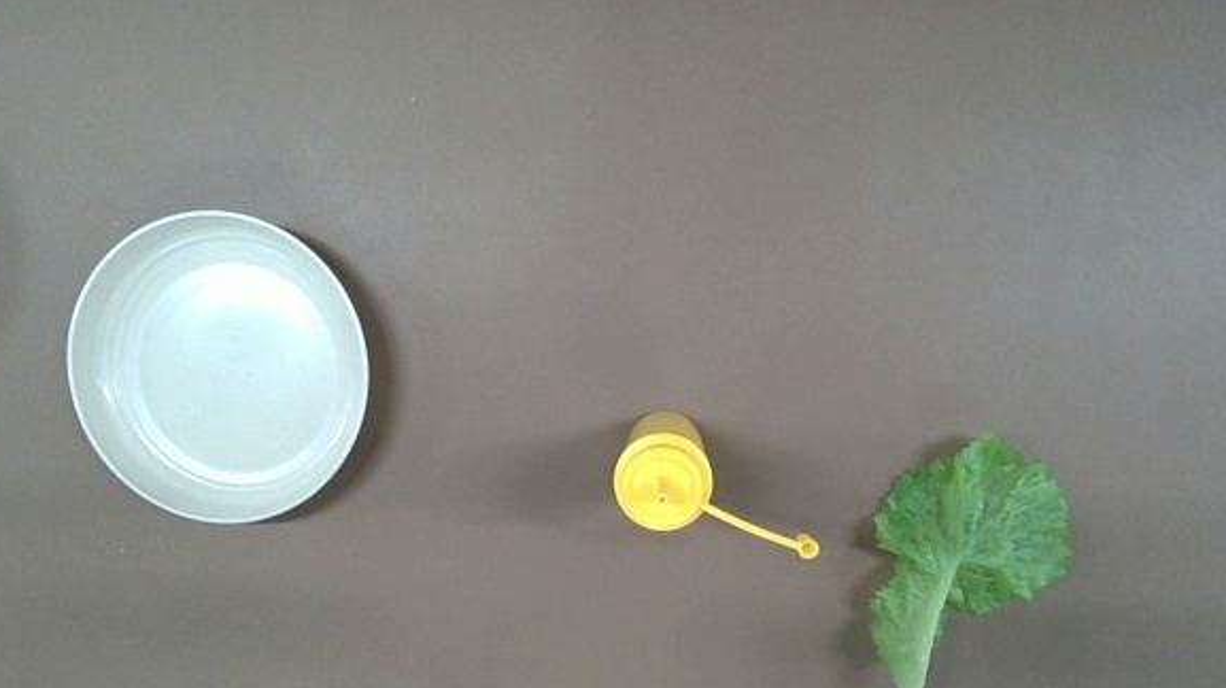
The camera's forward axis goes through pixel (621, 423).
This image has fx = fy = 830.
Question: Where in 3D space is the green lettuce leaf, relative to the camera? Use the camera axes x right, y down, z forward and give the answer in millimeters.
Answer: [216, 63, 504]

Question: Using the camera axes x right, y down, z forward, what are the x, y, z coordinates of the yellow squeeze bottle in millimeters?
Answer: [20, 27, 380]

